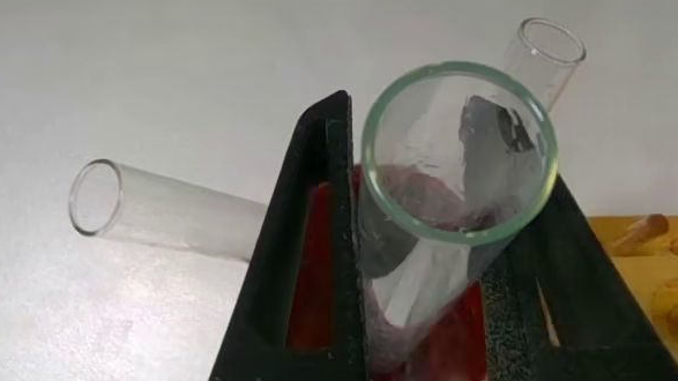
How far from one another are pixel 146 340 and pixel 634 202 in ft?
0.732

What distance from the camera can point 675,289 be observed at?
0.759ft

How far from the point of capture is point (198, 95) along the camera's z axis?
36.0 cm

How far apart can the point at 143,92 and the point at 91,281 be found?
0.093 metres

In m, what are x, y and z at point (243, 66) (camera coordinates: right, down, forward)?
(-0.047, -0.061, 0.362)

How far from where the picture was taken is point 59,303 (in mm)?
339

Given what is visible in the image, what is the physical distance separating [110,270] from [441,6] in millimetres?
201

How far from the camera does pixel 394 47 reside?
0.358m

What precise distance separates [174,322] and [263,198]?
0.221 ft

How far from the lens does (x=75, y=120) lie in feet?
1.187

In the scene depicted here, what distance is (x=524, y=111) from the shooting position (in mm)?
94

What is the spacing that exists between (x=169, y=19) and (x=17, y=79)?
8.1 centimetres

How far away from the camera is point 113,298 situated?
337 millimetres

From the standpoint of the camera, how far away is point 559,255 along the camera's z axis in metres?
0.095

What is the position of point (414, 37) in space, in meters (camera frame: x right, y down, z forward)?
(0.037, -0.075, 0.359)

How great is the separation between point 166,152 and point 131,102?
33 millimetres

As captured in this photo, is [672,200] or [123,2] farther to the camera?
[123,2]

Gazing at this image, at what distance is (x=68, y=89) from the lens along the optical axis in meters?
0.367

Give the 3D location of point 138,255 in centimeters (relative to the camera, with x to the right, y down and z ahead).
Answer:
(-9.1, 2.9, 34.1)

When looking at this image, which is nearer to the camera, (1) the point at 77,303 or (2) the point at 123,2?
(1) the point at 77,303
